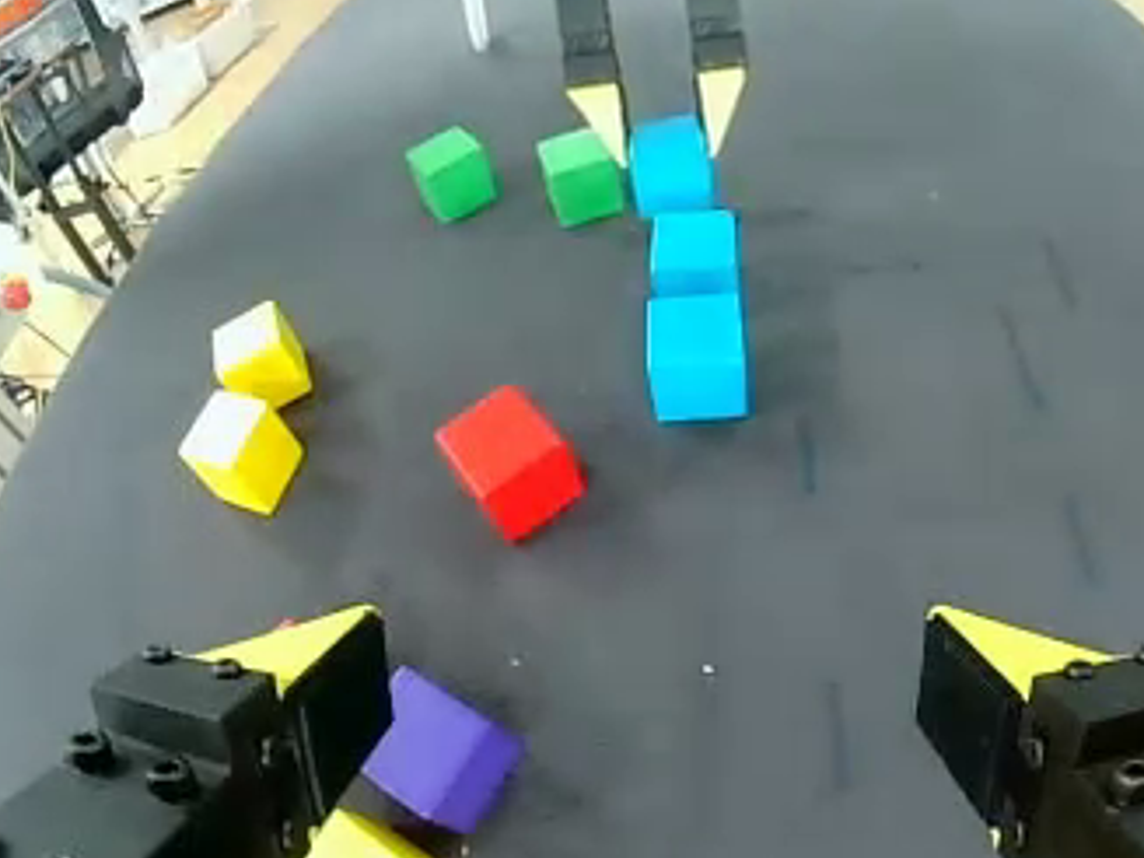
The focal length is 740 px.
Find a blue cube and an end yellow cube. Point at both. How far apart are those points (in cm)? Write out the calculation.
Blue cube: at (701, 376), depth ≈ 23.1 cm
End yellow cube: at (257, 348), depth ≈ 25.1 cm
Offset in the image plane ≈ 16.9 cm
Depth offset = 25.1 - 23.1 = 2.0 cm
Straight-line distance = √(offset in the image plane² + depth offset²) = √(16.9² + 2.0²) = 17.0 cm
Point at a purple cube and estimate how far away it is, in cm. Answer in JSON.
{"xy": [442, 761], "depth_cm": 15.0}
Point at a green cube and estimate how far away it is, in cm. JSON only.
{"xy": [453, 166], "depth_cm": 32.1}
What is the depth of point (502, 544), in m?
0.223
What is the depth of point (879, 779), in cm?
16.3
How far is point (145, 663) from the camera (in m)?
0.064
